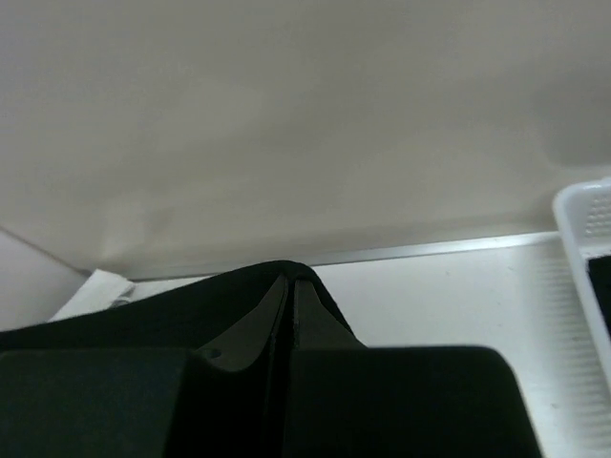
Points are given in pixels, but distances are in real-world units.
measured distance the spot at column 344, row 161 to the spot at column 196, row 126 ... 19 cm
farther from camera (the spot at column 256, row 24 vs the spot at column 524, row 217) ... the spot at column 524, row 217
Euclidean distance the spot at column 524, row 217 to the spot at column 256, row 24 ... 45 cm
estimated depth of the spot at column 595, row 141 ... 41 cm
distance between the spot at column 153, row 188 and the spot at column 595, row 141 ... 58 cm
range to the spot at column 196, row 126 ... 45 cm
